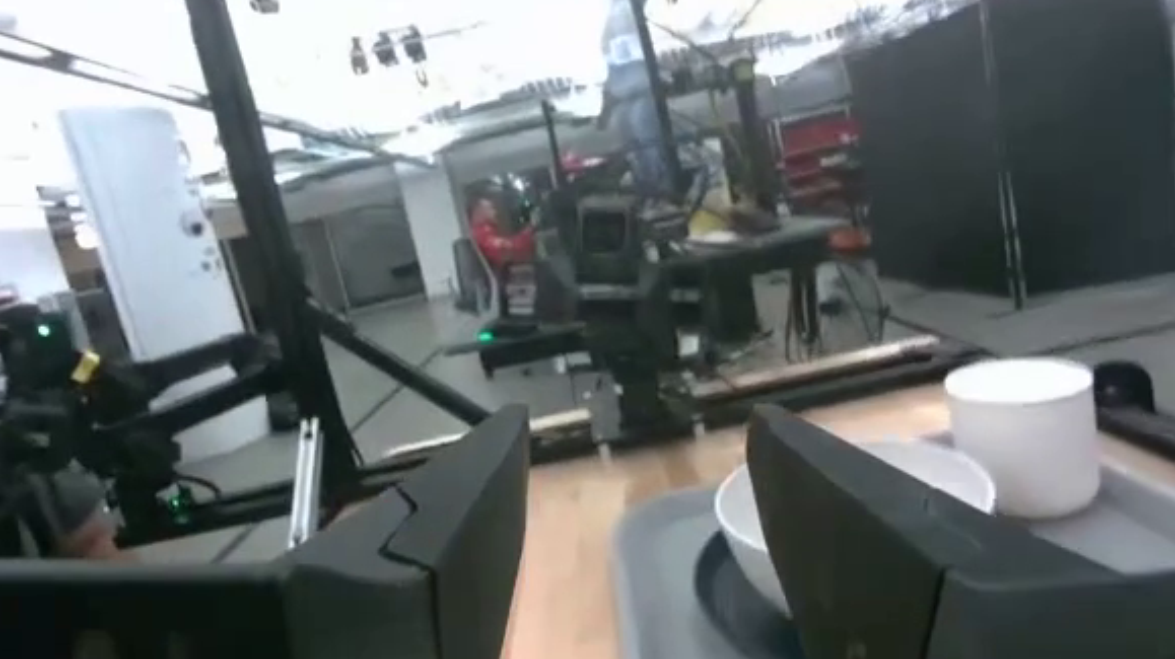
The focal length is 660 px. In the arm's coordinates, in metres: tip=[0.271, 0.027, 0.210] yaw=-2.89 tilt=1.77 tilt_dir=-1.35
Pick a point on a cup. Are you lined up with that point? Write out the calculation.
Cup: pixel (1031, 434)
Where the gripper would land if it went straight down: below the image
Offset right in the image ~ 0.260 m
Offset up in the image ~ 0.303 m
Image right, in the arm's axes = (cos(yaw), sin(yaw)) = (cos(-2.89), sin(-2.89)) = (-0.969, -0.249)
Image up, in the arm's axes = (-sin(yaw), cos(yaw)) = (0.249, -0.969)
Move = offset right * image right + offset up * image up = 0.260 * (-0.969, -0.249) + 0.303 * (0.249, -0.969) = (-0.176, -0.358) m
Goal = tip + move = (0.271, 0.027) + (-0.176, -0.358) = (0.095, -0.331) m
Length of the move = sqrt((-0.176)**2 + (-0.358)**2) = 0.399 m
Lined up (within 0.02 m)? 0.399 >= 0.02, so no
